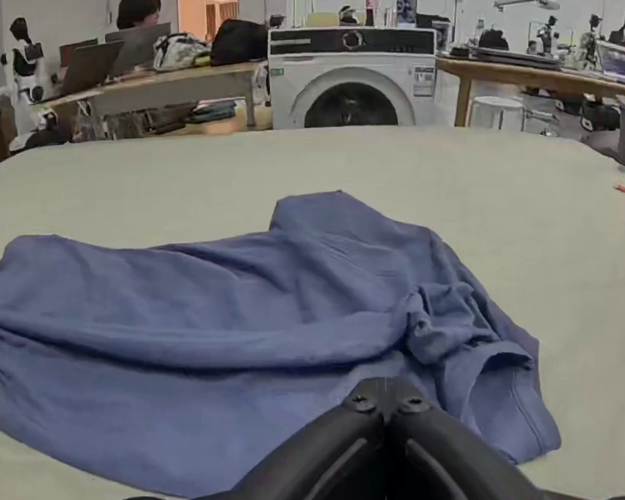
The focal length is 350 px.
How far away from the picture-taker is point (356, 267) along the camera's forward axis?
1.057ft

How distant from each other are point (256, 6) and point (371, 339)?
6.310 metres

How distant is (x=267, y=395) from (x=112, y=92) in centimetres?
126.2

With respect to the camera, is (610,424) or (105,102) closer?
(610,424)

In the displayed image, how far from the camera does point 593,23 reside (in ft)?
10.014

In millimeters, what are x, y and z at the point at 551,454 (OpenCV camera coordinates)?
(146, 139, 170)

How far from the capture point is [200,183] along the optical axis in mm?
617

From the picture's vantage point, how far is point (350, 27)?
3.415ft

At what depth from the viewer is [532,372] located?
0.213m

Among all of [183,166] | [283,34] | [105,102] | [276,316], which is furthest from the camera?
[105,102]

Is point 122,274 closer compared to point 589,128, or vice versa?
point 122,274

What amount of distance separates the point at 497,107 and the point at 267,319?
7.042 feet

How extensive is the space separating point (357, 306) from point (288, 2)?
6.355m

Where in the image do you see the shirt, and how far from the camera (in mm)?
[206, 344], 262 mm

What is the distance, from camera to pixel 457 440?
0.236 feet

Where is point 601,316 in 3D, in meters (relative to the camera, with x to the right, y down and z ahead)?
(0.271, 0.070, 0.257)

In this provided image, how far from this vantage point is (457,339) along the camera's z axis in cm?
23.4

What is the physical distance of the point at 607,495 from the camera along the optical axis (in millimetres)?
131
